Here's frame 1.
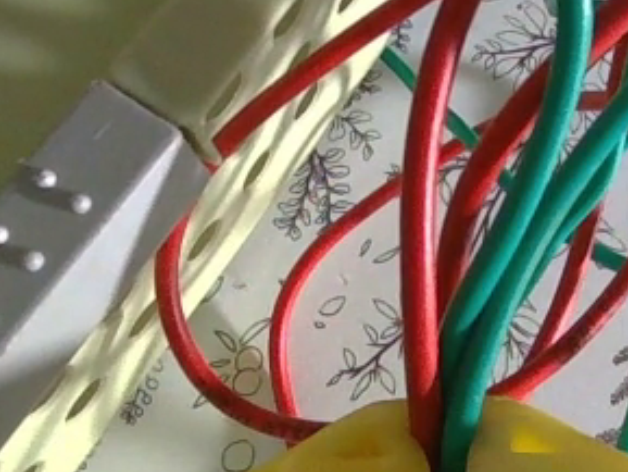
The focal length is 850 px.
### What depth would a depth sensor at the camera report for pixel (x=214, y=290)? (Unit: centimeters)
16.5 centimetres

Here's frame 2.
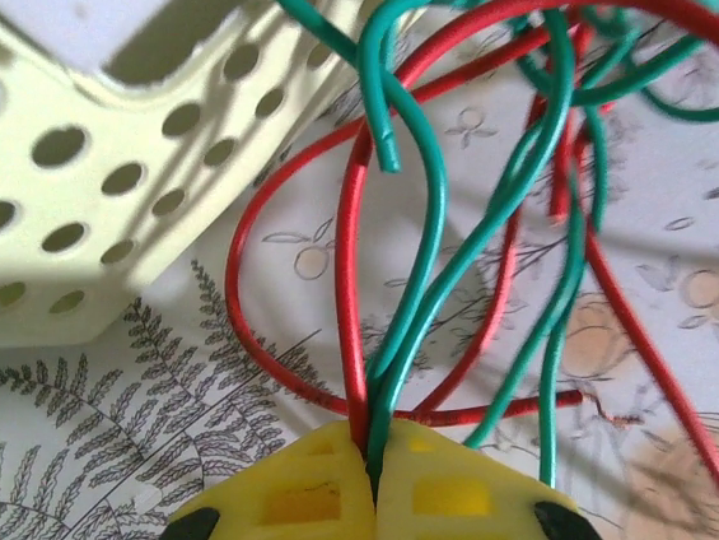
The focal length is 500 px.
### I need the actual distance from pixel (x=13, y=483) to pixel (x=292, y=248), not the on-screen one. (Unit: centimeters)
9.1 centimetres

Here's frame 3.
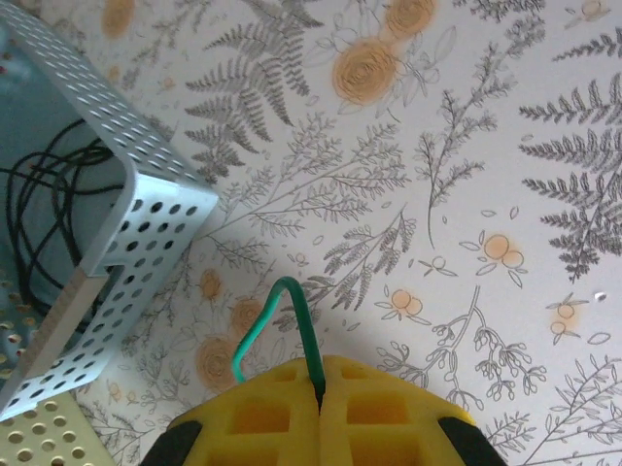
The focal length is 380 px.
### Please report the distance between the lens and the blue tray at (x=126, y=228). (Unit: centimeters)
19.9 centimetres

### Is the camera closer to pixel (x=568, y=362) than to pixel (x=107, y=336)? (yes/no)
Yes

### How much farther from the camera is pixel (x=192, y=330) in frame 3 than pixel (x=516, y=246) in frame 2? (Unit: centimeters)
16.1 centimetres

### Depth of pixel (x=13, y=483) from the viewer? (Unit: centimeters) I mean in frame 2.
12.4 centimetres

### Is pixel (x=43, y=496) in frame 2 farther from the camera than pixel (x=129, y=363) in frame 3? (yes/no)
No

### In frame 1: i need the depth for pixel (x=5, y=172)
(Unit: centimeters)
17.4 centimetres

